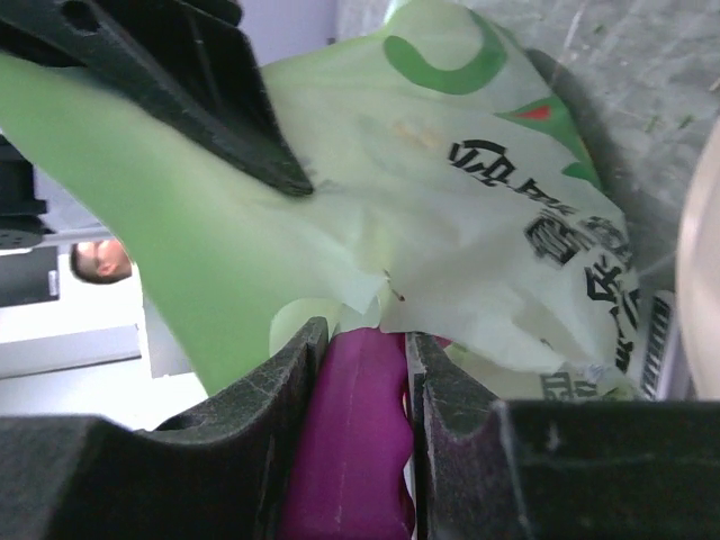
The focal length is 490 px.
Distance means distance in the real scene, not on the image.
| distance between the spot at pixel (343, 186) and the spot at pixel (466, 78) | 3.6 inches |
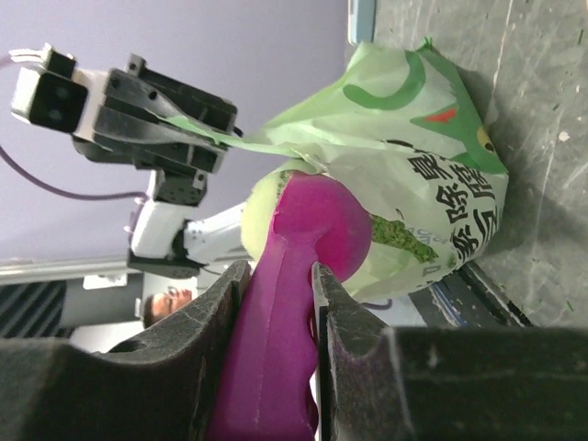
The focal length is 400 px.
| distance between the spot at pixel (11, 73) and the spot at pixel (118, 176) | 10.3 inches |
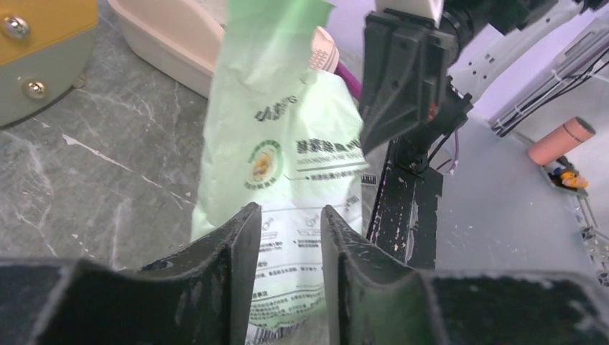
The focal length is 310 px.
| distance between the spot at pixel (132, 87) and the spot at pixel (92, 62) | 2.9 inches |
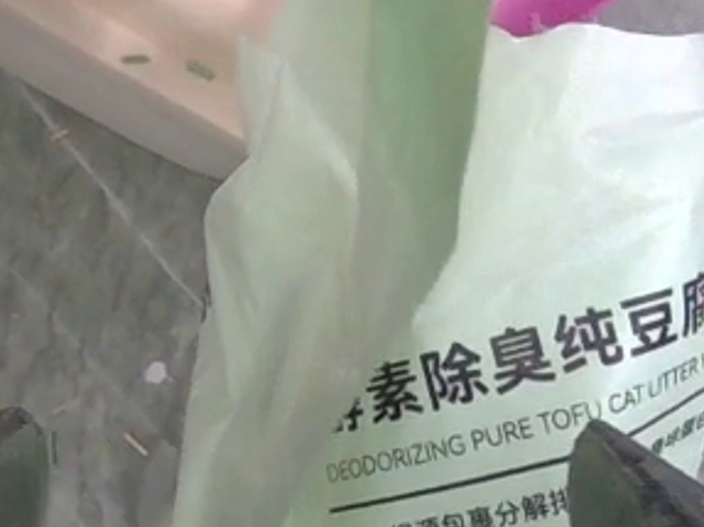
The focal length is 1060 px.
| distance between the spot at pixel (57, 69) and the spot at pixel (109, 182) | 2.5 inches |
